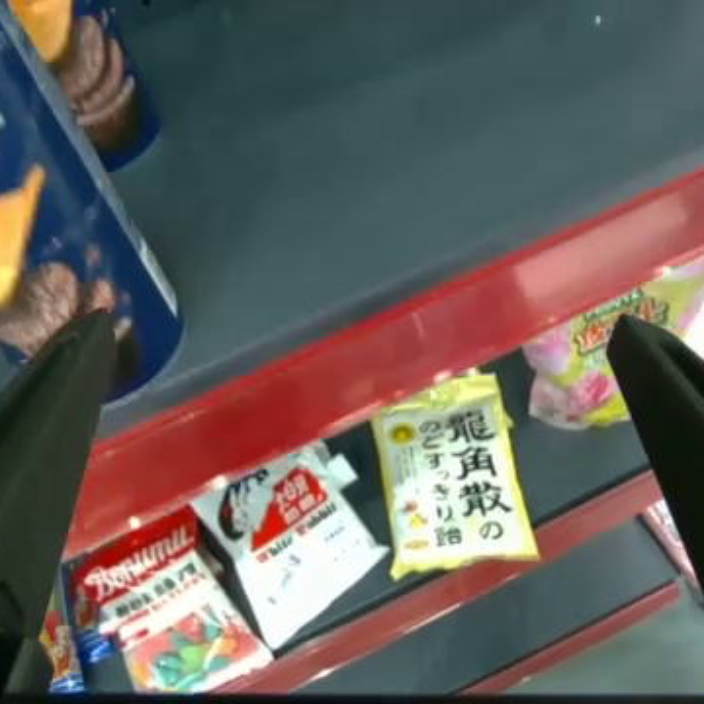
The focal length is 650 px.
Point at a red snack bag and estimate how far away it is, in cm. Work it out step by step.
Position in the image: (169, 615)
Endpoints: (119, 640), (219, 586)
Size in the image = √((219 - 119)² + (640 - 586)²) = 114 px
True size ≈ 10.1 cm
Depth = focal length × true size / size in the image = 650 × 10.1 / 114 = 57.6 cm
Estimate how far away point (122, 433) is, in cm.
24.1
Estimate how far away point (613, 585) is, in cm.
91.7
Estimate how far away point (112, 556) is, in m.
0.612
